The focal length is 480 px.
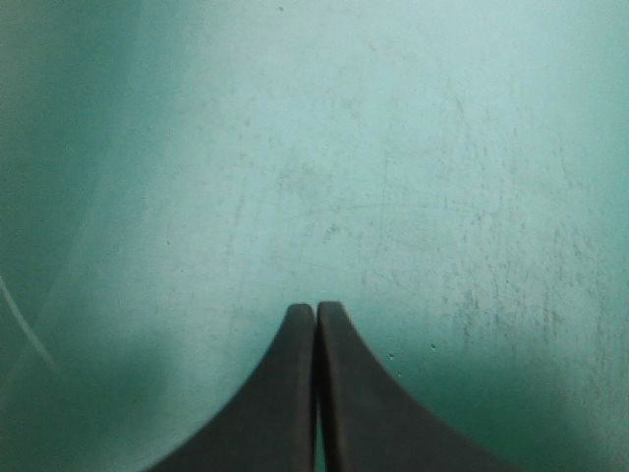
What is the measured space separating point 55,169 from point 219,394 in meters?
0.136

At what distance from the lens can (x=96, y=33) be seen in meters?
0.263

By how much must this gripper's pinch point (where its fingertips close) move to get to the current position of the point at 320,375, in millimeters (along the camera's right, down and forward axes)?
(0, 1, -24)

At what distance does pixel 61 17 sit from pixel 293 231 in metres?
0.167

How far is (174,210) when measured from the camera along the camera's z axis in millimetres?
256

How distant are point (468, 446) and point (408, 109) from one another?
0.302m

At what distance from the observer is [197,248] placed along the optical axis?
0.256 meters

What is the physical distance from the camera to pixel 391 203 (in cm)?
31.5

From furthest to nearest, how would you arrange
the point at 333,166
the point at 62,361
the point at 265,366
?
the point at 333,166 > the point at 62,361 > the point at 265,366

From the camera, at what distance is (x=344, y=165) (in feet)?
1.011

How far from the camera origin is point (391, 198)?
31.6 centimetres

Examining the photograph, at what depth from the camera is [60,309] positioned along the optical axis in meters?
0.223

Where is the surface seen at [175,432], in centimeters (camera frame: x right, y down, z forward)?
(-6.3, 10.3, 22.9)

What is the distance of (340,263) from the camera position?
0.947ft

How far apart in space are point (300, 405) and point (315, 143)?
0.240m

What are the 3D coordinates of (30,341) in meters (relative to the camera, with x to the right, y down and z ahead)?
(-0.122, 0.057, 0.215)

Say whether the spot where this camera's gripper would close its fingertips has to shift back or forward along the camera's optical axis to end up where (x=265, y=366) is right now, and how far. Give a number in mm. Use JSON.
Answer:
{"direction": "back", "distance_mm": 33}

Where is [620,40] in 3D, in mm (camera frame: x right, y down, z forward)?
(264, -146, 418)

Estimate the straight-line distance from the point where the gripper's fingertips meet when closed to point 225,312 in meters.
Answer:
0.142

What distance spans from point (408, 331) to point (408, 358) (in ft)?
0.051

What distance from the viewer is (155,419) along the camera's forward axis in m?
0.227

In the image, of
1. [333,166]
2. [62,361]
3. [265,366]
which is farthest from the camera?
[333,166]

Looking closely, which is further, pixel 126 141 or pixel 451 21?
pixel 451 21

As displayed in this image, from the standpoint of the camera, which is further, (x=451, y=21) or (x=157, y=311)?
(x=451, y=21)

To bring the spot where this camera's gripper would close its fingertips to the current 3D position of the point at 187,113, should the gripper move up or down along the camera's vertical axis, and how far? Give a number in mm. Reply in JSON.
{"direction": "up", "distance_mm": 87}

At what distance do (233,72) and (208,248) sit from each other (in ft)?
0.357
